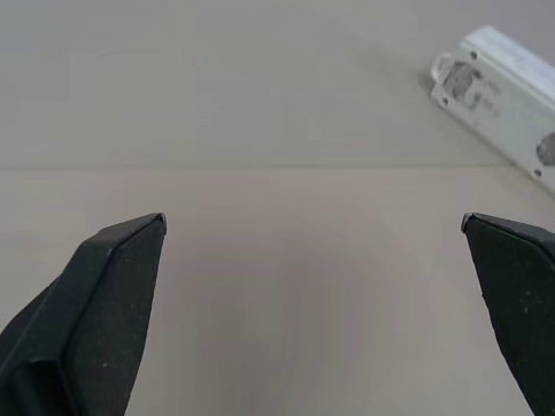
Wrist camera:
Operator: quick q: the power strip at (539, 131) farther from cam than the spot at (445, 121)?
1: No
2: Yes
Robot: 1
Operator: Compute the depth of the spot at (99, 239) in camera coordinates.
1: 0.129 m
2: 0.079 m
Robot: 2
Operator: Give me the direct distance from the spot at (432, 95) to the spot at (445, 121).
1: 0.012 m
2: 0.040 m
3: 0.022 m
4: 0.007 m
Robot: 3
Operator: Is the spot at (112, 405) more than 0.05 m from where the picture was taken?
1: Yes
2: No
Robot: 1
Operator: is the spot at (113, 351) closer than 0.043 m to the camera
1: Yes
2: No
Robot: 2
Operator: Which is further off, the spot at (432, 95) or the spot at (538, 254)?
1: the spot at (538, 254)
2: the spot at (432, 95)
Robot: 2
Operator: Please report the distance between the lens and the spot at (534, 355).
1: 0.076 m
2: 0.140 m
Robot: 1
